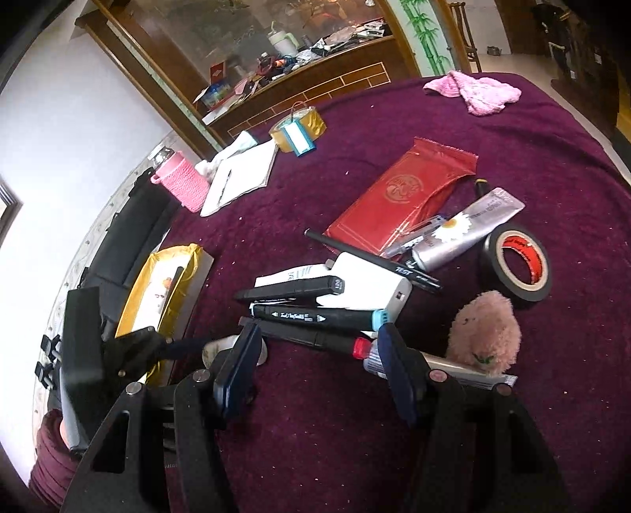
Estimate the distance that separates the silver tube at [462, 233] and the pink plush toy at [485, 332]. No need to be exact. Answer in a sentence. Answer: Measured in 3D, the distance from the silver tube at [462, 233] to the pink plush toy at [485, 332] is 3 inches.
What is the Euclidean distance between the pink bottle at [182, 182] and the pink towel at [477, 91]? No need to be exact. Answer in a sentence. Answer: The pink towel at [477, 91] lies at a distance from the pink bottle at [182, 182] of about 23 inches.
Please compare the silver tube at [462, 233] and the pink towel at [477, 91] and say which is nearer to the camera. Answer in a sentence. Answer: Of the silver tube at [462, 233] and the pink towel at [477, 91], nearest the camera position is the silver tube.
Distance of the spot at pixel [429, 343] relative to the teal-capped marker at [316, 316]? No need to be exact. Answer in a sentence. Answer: distance from the teal-capped marker at [316, 316] to the spot at pixel [429, 343] is roughly 3 inches
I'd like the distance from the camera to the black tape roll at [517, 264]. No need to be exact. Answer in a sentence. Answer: The z-distance from the camera to the black tape roll at [517, 264] is 5 inches.
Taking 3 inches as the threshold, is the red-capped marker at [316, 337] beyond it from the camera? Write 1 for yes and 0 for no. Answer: 1
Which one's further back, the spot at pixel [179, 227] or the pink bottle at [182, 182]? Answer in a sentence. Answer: Of the spot at pixel [179, 227] and the pink bottle at [182, 182], the more distant from the viewpoint is the spot at pixel [179, 227].
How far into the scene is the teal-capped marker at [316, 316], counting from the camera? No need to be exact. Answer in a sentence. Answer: The teal-capped marker at [316, 316] sits 7 inches from the camera.
